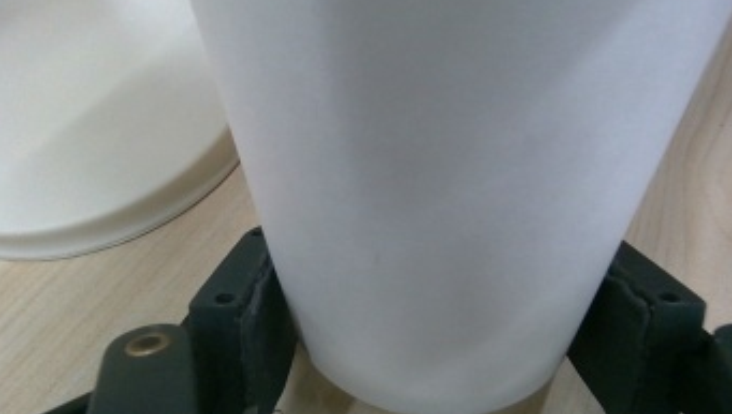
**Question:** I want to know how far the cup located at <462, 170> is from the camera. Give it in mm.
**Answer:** approximately 46mm

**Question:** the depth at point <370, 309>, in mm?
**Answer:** approximately 63mm

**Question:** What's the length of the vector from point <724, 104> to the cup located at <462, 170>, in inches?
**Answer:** approximately 6.0in

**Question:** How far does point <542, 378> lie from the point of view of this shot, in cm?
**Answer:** approximately 8.0cm

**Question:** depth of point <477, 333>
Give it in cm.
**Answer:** approximately 6.4cm

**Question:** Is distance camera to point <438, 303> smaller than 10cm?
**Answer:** yep

